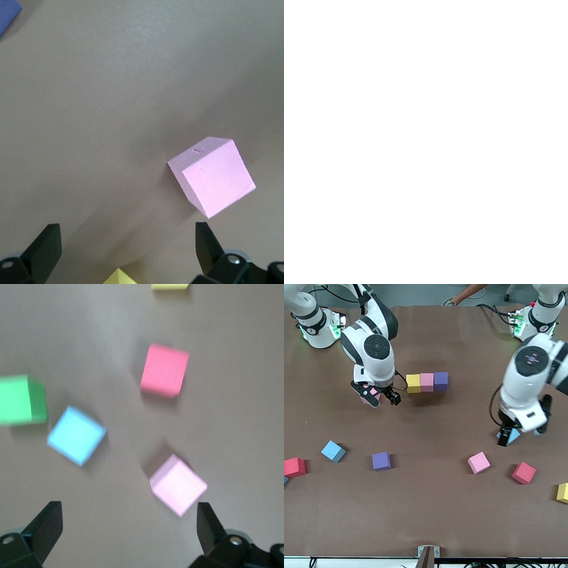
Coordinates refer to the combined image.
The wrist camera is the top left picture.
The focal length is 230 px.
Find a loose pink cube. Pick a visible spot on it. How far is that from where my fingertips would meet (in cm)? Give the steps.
Where the fingertips would meet: at (128, 226), depth ~ 16.4 cm
Loose pink cube: at (213, 176), depth ~ 23.9 cm
Forward = object depth - fingertip depth = 23.9 - 16.4 = 7.5 cm
Right of the fingertips ~ 8.4 cm
Down from the fingertips ~ -2.5 cm
Distance = sqrt(forward**2 + right**2 + down**2) = sqrt(7.5**2 + 8.4**2 + (-2.5)**2) = 11.5 cm
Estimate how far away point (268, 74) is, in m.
0.298
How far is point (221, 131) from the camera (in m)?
0.296
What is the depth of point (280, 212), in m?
0.320
